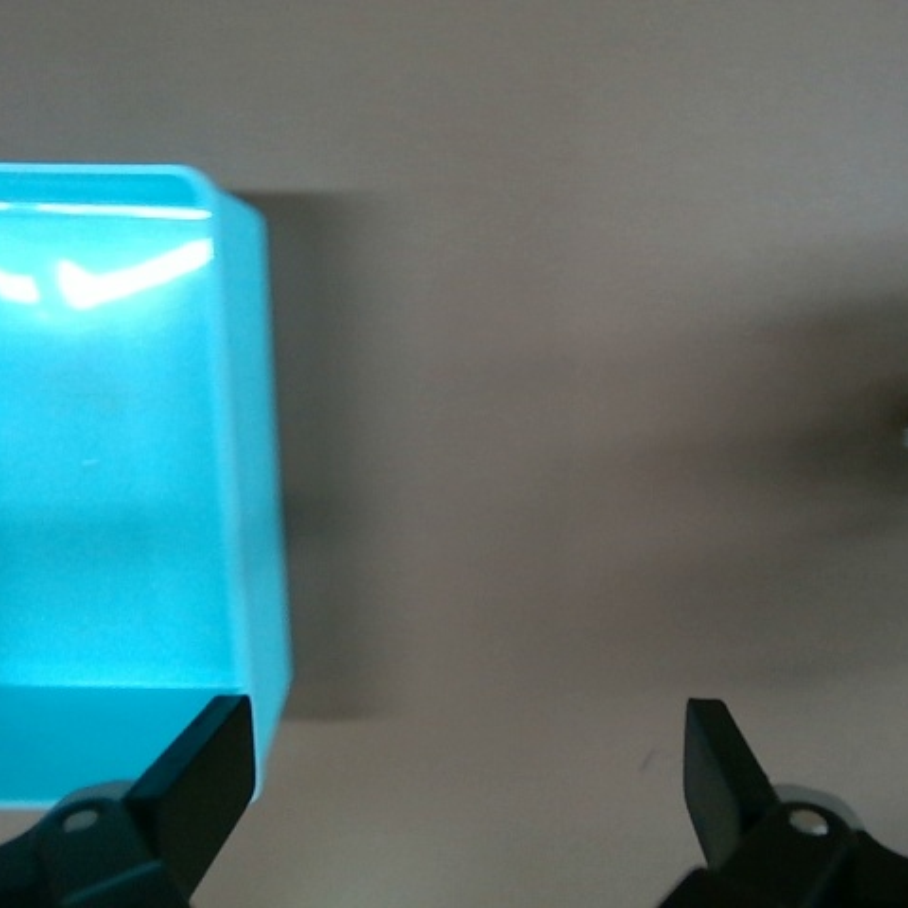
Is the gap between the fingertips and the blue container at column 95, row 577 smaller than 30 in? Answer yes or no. Yes
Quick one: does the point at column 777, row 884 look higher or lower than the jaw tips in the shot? Lower
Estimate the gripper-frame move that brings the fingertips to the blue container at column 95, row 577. Left by 10.0 in, down by 1.4 in, forward by 11.5 in
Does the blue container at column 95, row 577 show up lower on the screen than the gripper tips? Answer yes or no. No
